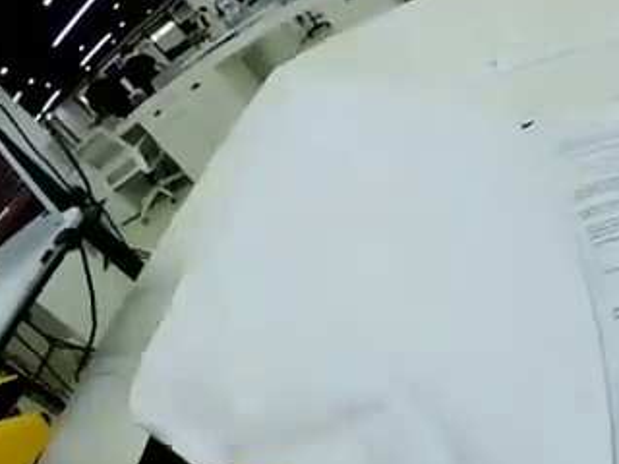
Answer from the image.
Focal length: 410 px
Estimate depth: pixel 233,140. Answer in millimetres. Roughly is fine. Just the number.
732
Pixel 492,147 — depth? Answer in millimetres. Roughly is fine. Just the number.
292
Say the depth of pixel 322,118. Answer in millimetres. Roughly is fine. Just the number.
549
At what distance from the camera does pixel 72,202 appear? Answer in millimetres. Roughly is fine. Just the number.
481
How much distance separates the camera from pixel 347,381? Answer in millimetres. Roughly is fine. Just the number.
213
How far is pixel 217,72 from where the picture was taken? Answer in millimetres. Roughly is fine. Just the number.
2398
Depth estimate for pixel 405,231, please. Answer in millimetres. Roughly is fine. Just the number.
283
